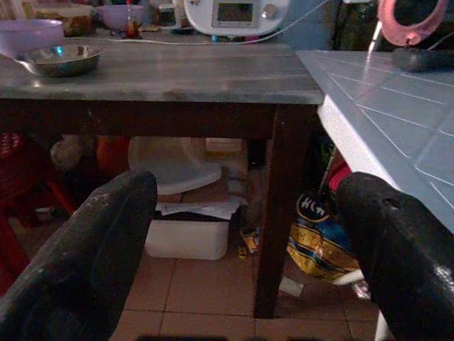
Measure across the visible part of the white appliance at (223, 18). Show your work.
Real span ≈ 24.5 cm
Endpoints: (188, 18), (284, 18)
Span in the image = 284 − 188 = 96 px
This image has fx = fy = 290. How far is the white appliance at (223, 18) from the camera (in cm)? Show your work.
Depth = focal length × real span ÷ span in the image = 290 × 24.5 ÷ 96 = 74.0 cm
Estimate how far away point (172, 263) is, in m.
0.979
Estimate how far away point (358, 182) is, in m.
0.093
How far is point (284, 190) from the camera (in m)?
0.555
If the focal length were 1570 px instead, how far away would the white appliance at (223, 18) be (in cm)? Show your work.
Depth = focal length × real span ÷ span in the image = 1570 × 24.5 ÷ 96 = 400.7 cm
